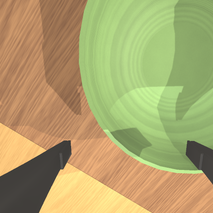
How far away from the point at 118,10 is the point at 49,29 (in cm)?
6.7

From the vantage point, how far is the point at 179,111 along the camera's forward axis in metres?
0.164

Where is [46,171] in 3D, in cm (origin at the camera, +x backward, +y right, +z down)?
(-9.0, -3.3, 3.6)

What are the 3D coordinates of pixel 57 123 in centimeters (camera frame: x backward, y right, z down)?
(-17.6, -5.2, 1.8)

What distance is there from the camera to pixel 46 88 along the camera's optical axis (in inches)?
6.60

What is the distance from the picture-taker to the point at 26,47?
0.159m

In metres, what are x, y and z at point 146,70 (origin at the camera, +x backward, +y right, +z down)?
(-0.158, 0.038, -0.034)

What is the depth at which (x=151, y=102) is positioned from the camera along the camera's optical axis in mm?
164

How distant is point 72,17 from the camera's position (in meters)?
0.152

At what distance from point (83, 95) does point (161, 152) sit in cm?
9.2

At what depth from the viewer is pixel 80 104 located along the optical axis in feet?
0.561

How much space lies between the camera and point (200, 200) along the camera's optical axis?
0.199 meters

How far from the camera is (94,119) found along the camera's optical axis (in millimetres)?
175

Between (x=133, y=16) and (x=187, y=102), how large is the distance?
0.316 feet

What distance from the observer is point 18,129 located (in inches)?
7.02
